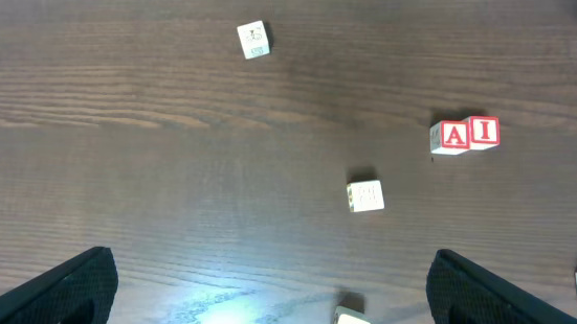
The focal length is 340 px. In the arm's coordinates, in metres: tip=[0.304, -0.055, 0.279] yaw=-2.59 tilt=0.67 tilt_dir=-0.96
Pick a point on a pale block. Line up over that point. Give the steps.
Pale block: at (364, 191)
Going straight down, the gripper lands at: (278, 232)
Error right in the image ≈ 0.089 m
Error up in the image ≈ 0.043 m
Image right, in the arm's axes = (cos(yaw), sin(yaw)) = (cos(-2.59), sin(-2.59)) = (-0.852, -0.524)
Image up, in the arm's axes = (-sin(yaw), cos(yaw)) = (0.524, -0.852)
Move = error right × image right + error up × image up = 0.089 × (-0.852, -0.524) + 0.043 × (0.524, -0.852) = (-0.053, -0.083) m
New position = tip + move = (0.304, -0.055) + (-0.053, -0.083) = (0.251, -0.138) m
Length of the move = √((-0.053)² + (-0.083)²) = 0.098 m
Lined up already (within 0.02 m)? 0.098 ≥ 0.02, so no
